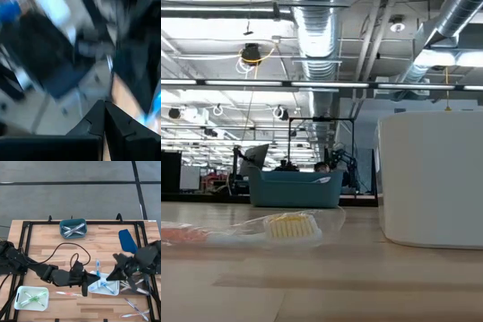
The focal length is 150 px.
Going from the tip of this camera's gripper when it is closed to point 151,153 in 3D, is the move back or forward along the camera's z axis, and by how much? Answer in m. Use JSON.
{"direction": "back", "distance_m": 0.070}

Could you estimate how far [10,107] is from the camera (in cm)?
281.0

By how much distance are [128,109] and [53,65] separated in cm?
107.6

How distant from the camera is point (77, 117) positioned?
70.57 inches

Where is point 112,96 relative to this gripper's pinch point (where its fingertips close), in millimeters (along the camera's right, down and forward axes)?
(122, 49, 507)

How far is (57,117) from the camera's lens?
6.527 ft

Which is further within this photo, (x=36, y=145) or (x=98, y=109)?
(x=98, y=109)

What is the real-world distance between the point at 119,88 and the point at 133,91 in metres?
0.475

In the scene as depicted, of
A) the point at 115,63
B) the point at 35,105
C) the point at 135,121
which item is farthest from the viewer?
the point at 35,105

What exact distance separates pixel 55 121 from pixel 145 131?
78.40 inches

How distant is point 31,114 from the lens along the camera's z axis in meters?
2.343

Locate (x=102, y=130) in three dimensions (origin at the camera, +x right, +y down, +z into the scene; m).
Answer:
(0.010, 0.022, 0.064)

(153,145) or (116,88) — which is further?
(116,88)

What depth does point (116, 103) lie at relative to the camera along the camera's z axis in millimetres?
583

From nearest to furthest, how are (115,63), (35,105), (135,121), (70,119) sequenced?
1. (135,121)
2. (115,63)
3. (70,119)
4. (35,105)

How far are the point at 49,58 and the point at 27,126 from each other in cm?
126.2

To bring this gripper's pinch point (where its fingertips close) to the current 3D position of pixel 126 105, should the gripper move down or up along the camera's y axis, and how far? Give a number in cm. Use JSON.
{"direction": "down", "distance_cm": 7.9}

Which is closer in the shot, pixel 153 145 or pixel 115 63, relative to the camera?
pixel 153 145

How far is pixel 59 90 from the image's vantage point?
140.7 centimetres

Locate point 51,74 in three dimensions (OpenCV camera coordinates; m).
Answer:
(-0.299, -0.057, 1.521)

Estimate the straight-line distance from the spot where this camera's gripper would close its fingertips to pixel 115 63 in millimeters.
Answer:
97

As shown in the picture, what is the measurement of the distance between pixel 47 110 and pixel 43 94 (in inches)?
16.94

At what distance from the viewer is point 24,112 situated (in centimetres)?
247.7

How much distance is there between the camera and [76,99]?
1.957m

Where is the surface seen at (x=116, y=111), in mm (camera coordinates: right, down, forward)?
(21, 18, 82)

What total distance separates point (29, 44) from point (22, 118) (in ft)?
4.782

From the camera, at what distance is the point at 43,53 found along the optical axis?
1.433 meters
